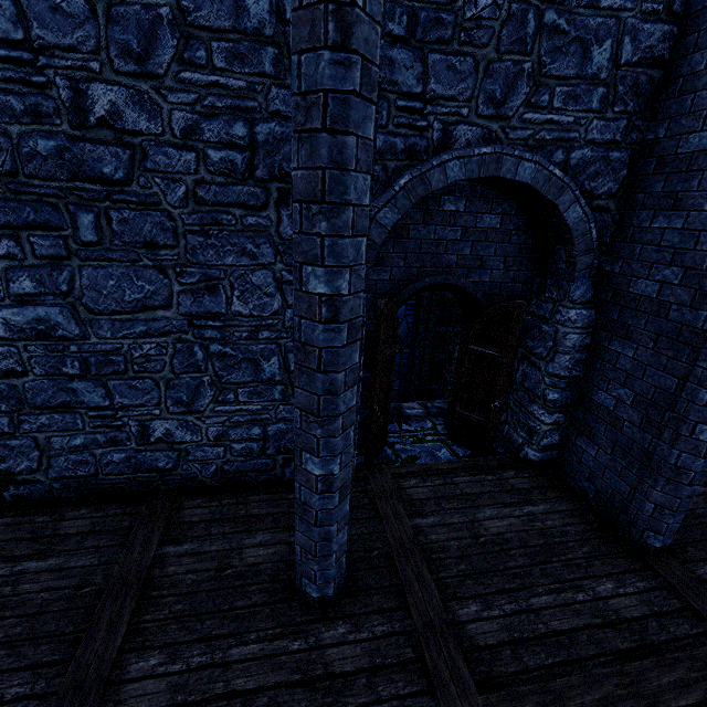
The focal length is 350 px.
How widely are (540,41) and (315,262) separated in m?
3.62

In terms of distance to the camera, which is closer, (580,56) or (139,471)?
(580,56)

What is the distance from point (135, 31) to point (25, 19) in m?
0.82

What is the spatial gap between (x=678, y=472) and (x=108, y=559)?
633cm

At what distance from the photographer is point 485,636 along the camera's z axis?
3.36m

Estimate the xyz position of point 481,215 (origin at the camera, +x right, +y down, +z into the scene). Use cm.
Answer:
(175, -188, 484)

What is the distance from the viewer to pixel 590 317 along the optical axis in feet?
15.5

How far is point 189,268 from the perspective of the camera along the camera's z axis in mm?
3824

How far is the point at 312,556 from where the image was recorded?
3.27 meters

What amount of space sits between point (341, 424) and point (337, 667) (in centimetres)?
218

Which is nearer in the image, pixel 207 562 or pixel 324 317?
pixel 324 317

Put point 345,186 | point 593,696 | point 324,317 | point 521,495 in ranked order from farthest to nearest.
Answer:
point 521,495, point 593,696, point 324,317, point 345,186

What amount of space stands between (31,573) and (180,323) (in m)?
2.99

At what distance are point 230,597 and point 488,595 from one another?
105 inches

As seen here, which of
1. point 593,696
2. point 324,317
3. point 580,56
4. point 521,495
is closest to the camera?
point 324,317

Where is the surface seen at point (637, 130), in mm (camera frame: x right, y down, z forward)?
(3313, -2593, 4117)

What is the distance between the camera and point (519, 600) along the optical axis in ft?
12.1

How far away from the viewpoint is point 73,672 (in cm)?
291

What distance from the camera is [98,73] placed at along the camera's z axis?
10.2 ft

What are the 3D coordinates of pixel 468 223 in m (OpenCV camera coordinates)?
(1.59, -1.78, 4.86)

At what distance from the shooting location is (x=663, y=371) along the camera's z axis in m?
3.99

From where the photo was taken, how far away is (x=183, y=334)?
4.07m
